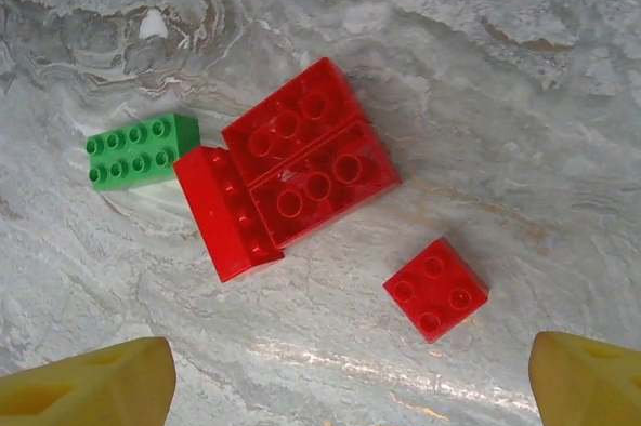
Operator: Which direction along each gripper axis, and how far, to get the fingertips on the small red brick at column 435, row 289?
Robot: 3.5 cm to the right, then 3.7 cm down, then 7.1 cm forward
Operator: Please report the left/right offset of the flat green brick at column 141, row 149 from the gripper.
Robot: 11.2 cm to the left
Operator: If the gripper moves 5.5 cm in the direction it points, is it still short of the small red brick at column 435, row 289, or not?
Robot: yes
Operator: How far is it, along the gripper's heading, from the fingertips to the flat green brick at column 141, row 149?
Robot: 14.8 cm
